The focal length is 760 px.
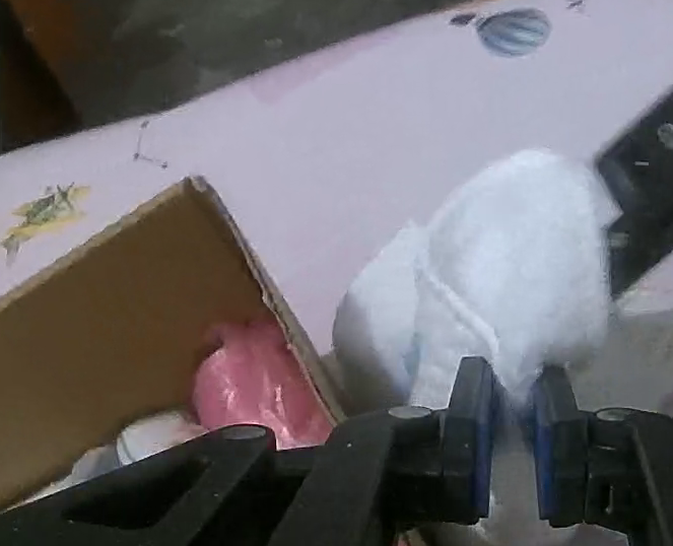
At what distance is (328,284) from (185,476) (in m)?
0.237

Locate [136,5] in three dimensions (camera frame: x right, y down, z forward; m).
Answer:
(-0.431, -0.528, 1.469)

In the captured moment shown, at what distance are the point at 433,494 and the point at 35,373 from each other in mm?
187

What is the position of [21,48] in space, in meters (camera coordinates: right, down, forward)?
(-0.525, -0.340, 1.127)

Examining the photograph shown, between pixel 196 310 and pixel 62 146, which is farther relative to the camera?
pixel 62 146

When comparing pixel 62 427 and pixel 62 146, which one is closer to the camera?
pixel 62 427

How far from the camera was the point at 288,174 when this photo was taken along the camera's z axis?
37.3cm

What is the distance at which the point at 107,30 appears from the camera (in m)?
1.444

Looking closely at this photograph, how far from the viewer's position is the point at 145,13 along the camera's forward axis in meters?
1.438

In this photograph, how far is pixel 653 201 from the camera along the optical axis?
16.6cm

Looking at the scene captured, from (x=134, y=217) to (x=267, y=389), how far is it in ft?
0.234

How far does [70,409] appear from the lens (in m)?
0.260

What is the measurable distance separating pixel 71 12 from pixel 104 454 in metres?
1.432

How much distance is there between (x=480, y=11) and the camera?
404mm

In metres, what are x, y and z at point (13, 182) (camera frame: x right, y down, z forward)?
(-0.211, -0.052, 0.460)

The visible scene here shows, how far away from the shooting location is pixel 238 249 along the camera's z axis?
0.243 meters

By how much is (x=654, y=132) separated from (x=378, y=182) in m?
0.199

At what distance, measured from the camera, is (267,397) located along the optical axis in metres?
0.251

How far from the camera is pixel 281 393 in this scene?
249 mm

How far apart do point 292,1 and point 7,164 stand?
934 millimetres

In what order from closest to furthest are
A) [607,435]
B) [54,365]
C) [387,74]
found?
1. [607,435]
2. [54,365]
3. [387,74]

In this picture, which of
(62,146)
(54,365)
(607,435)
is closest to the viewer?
(607,435)
